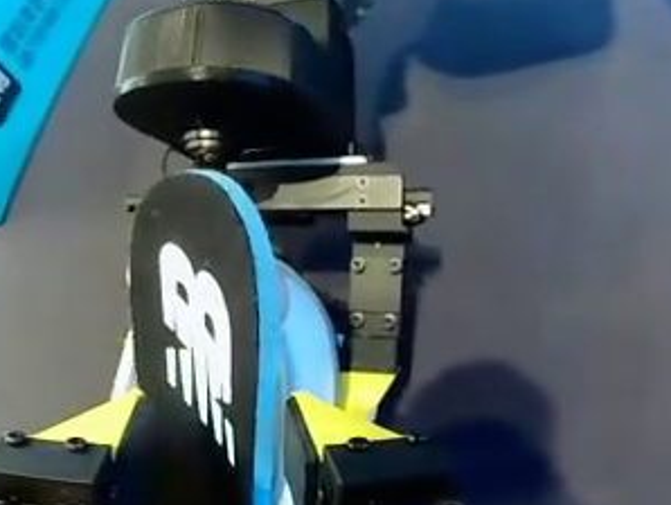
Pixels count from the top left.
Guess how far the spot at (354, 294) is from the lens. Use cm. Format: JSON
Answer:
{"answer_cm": 17.7}
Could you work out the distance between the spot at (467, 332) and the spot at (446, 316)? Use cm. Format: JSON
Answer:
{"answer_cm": 1.3}
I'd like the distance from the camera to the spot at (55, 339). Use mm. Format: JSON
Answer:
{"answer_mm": 274}
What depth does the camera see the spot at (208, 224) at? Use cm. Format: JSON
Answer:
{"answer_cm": 10.7}
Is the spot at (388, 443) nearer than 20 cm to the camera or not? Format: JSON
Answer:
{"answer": true}
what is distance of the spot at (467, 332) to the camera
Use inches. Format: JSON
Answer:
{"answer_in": 8.8}
